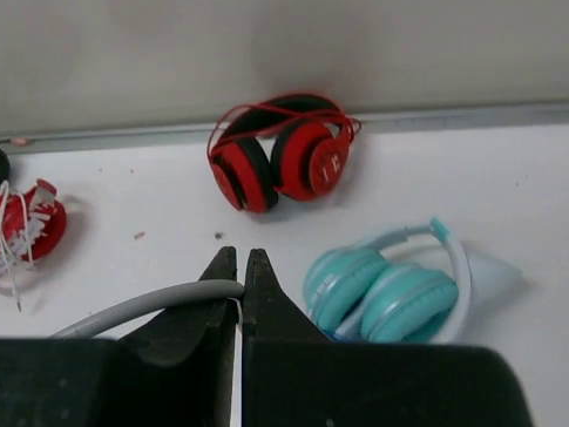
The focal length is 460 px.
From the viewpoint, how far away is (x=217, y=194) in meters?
0.576

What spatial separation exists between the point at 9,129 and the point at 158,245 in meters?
0.471

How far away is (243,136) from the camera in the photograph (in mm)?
515

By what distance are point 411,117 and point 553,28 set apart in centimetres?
16.8

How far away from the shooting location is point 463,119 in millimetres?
539

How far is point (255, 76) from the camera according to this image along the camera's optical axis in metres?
0.576

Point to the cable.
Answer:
(151, 306)

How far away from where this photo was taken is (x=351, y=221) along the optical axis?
50.4cm

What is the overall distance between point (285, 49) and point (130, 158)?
0.282 m

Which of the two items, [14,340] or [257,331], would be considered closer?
[14,340]

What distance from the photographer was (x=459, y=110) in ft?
1.798

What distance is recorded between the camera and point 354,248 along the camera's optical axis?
1.362ft

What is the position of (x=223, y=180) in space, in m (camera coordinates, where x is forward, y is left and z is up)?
(0.494, 0.066, 0.036)

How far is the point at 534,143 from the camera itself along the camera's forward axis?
49.4cm

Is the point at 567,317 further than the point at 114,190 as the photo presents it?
No

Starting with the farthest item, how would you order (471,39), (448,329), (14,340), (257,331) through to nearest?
(471,39) → (448,329) → (257,331) → (14,340)

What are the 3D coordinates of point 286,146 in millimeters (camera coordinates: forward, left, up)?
(474, -2, 69)

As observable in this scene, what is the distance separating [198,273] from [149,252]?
0.259ft
